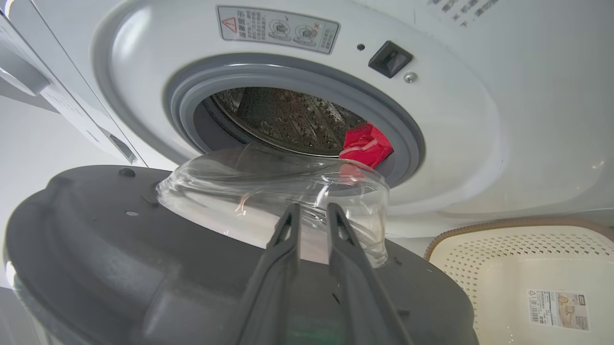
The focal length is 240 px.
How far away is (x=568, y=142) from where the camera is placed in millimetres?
175

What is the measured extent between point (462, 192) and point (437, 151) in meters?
0.103

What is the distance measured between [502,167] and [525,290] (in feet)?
1.068

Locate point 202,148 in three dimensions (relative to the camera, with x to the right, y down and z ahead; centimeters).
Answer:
(-16.4, -3.6, 37.3)

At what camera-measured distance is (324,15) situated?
14.0cm

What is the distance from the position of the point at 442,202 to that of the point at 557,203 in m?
0.132

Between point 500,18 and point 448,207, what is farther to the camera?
point 448,207

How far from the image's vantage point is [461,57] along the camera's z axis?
0.131 metres

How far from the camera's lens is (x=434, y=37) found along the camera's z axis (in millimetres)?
124

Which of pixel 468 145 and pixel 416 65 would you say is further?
pixel 468 145

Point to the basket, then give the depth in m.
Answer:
(517, 248), 0.402 m

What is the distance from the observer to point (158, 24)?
0.537 feet

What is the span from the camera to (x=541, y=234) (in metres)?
0.336

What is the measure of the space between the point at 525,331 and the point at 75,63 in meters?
0.707

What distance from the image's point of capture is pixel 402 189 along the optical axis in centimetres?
38.6

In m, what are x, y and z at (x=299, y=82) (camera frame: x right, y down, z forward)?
(-0.005, -0.072, 0.191)

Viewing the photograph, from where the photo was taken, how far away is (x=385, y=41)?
0.148 meters

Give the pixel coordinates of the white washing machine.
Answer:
(455, 144)
